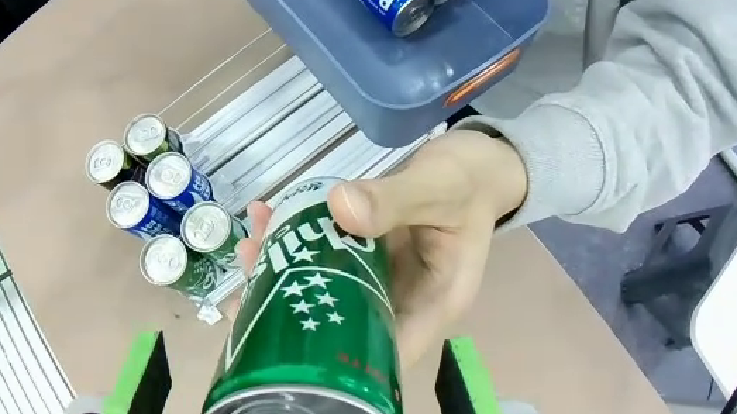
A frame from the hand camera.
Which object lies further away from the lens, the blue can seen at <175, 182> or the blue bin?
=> the blue can
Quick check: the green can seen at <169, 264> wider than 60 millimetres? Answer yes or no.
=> no
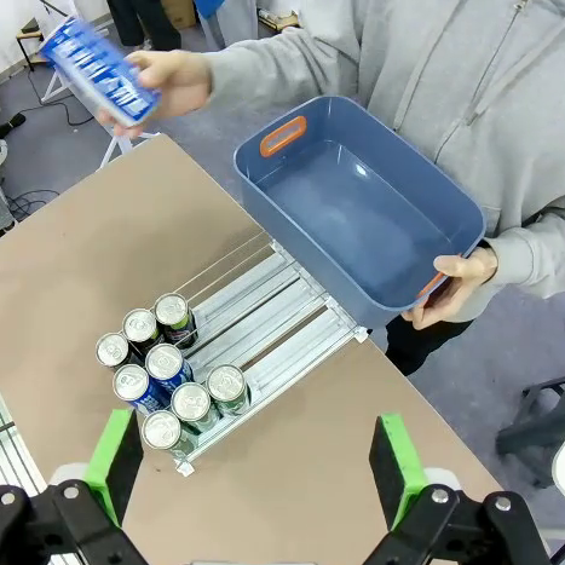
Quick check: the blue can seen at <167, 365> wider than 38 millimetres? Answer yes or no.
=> yes
